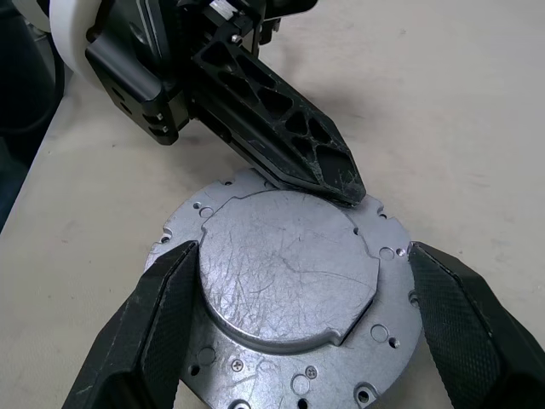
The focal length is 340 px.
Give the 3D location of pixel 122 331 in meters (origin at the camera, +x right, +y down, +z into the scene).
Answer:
(-0.029, 0.025, 0.066)

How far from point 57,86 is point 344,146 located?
0.19 metres

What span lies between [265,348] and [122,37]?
10.2 cm

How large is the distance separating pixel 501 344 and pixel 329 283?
4.1cm

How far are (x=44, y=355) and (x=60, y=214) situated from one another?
63 millimetres

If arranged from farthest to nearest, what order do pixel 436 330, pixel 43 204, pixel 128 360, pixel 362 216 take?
pixel 43 204, pixel 362 216, pixel 436 330, pixel 128 360

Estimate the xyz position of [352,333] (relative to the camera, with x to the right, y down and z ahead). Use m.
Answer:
(0.022, 0.034, 0.088)

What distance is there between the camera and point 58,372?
11.8 cm

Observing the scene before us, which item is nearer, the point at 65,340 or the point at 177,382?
the point at 177,382

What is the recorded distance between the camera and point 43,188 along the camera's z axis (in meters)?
0.16

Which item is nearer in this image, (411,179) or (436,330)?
(436,330)

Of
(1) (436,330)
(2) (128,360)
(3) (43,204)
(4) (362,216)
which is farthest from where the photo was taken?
(3) (43,204)

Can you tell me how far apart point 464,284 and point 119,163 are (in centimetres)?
16.1

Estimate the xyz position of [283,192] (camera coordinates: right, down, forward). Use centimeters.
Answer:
(0.5, -0.3, 11.5)

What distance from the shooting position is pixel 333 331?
0.09 m

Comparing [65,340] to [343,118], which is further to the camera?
[343,118]

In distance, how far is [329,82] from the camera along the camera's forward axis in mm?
218

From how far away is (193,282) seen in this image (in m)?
0.10

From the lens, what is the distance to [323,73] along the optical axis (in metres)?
0.22

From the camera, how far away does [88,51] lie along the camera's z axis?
10.6 centimetres

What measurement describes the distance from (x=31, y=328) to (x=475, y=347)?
14.5 cm

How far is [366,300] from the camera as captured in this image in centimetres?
9.0

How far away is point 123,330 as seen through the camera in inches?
2.59
